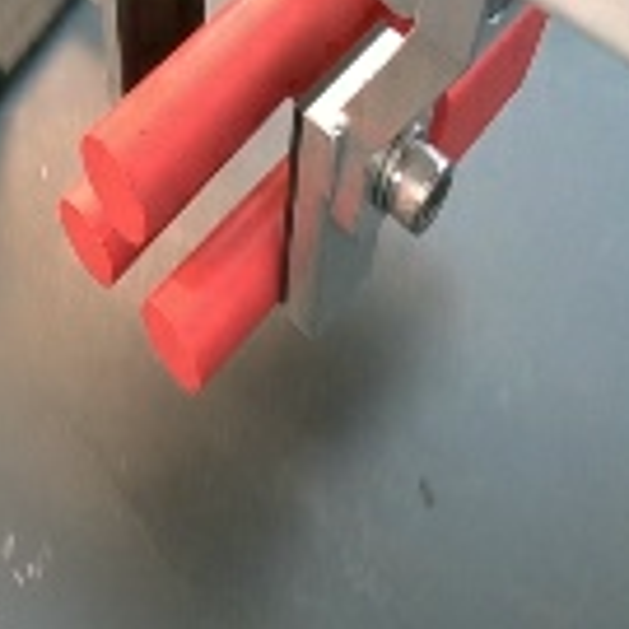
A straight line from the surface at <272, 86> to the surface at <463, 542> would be 0.10 metres long.
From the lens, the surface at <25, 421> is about 0.17 metres away.
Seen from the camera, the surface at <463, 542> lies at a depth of 0.18 metres.
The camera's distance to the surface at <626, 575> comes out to 0.18 metres.
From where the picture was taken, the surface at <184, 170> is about 0.12 metres away.
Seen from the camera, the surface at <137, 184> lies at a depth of 0.11 metres.
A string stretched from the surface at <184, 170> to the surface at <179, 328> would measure 0.02 metres.
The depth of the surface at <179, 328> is 0.12 metres.
